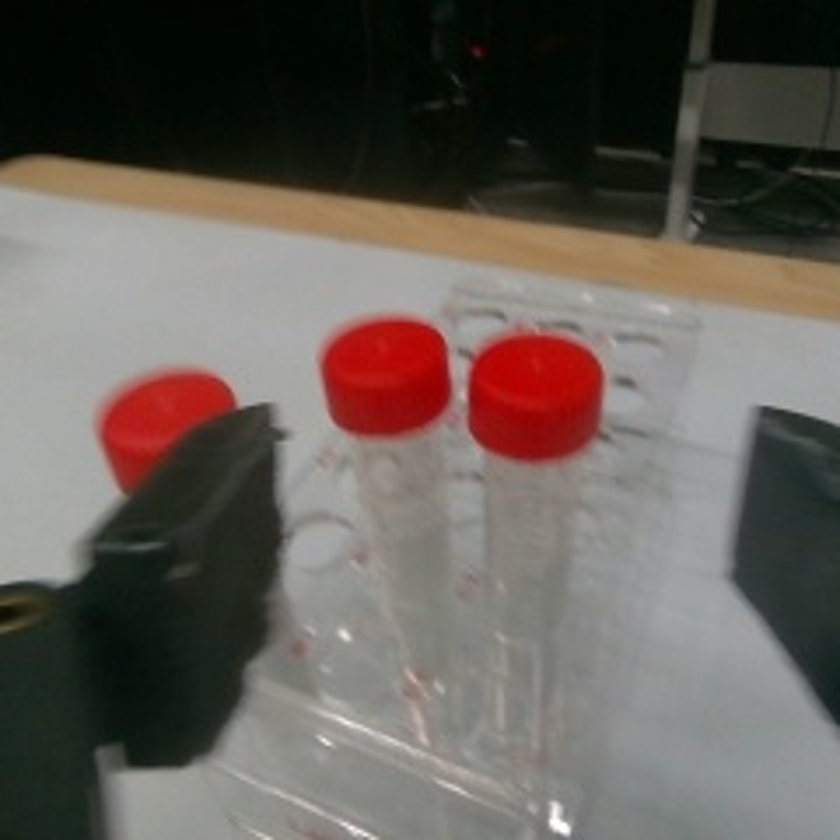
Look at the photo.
Q1. Would the small red cap seen at (533,376) have to move leftward in the image to sit directly above or below the red screw cap seen at (169,400)?
[A] no [B] yes
A1. [B] yes

Q2. If the red screw cap seen at (169,400) and the small red cap seen at (533,376) exchange spots in this image, where does the red screw cap seen at (169,400) sit relative to the small red cap seen at (533,376), right or left?
[A] right [B] left
A2. [A] right

